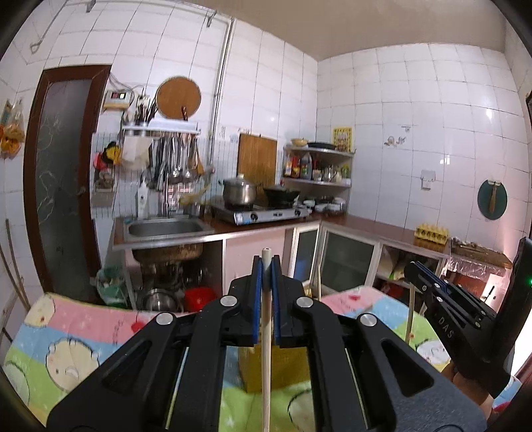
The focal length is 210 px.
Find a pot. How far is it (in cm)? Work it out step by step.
Position in the image: (239, 191)
Edges: (223, 190), (256, 190)
Size in pixels = 256 − 223 = 33 px
Physical size ≈ 22.9 cm
Distance from the camera = focal length × physical size ÷ size in pixels = 210 × 22.9 ÷ 33 = 145.7 cm
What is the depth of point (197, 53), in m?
1.257
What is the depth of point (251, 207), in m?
1.440
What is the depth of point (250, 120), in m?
1.733
